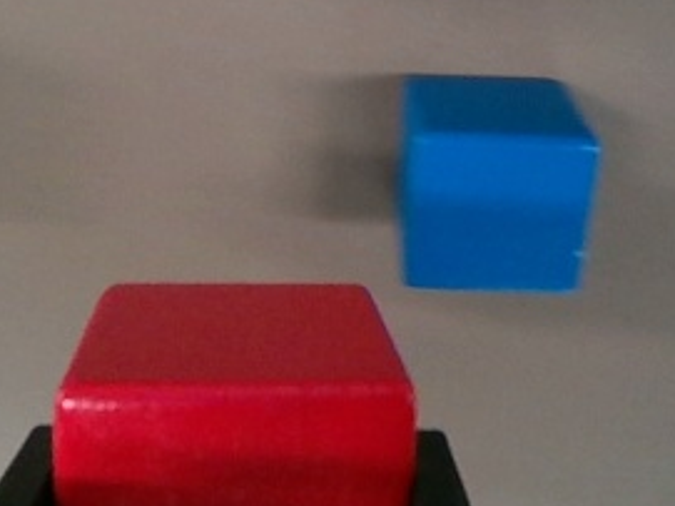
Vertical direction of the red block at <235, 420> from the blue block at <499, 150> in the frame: down
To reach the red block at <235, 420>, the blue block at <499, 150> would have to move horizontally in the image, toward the left.
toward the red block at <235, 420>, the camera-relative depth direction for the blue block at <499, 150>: closer
